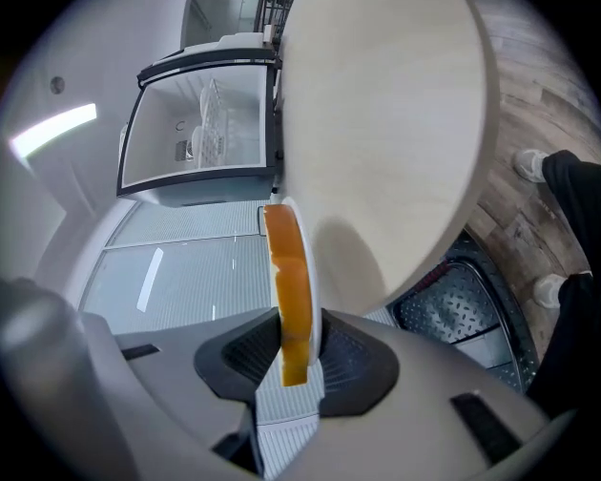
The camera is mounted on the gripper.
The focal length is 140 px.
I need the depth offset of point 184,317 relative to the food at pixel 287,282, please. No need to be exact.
495 mm

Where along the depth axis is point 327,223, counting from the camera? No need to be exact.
157 mm

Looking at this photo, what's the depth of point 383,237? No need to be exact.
82 mm

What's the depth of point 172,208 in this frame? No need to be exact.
1145 mm

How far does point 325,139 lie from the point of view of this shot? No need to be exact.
135 mm

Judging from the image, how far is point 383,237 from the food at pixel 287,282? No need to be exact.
69 mm

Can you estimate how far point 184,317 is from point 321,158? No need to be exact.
923 mm

